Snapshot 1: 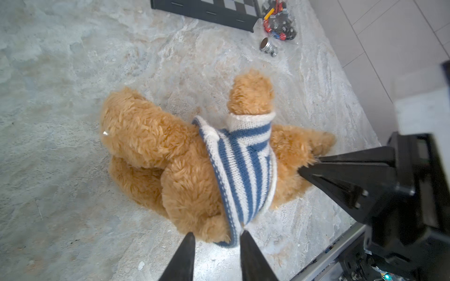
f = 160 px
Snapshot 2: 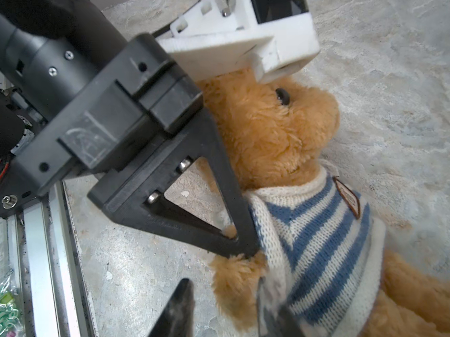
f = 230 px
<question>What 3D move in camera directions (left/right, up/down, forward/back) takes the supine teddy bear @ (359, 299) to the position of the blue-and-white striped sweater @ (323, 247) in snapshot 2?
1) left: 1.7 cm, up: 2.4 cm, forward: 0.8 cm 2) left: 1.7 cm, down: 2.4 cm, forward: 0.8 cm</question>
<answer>1) left: 1.7 cm, up: 2.4 cm, forward: 0.8 cm</answer>
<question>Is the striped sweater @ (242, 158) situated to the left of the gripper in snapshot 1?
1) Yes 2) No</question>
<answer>2) No</answer>
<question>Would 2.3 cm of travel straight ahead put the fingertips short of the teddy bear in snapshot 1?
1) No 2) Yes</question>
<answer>2) Yes</answer>
